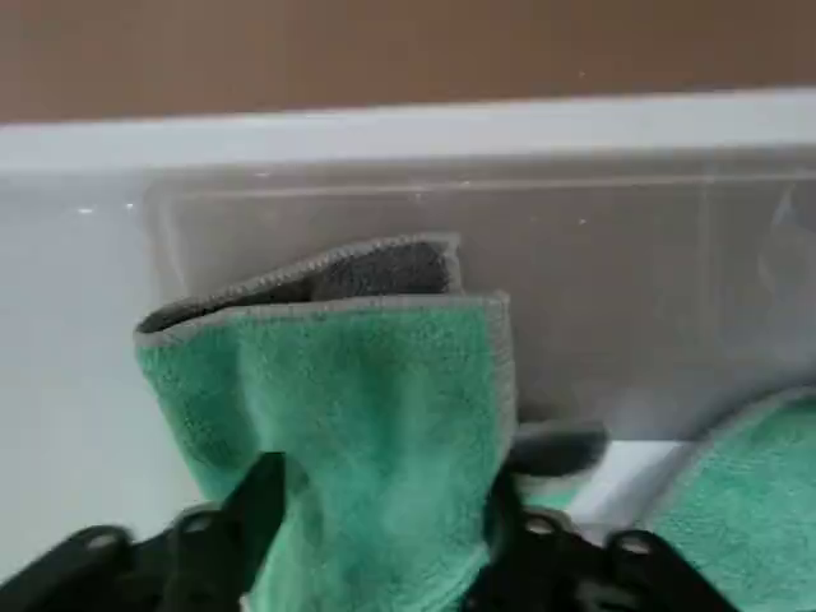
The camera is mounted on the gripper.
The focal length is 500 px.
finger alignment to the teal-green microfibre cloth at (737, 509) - 10.8 cm right, then 0.8 cm down
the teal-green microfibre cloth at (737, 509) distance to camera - 14.9 cm
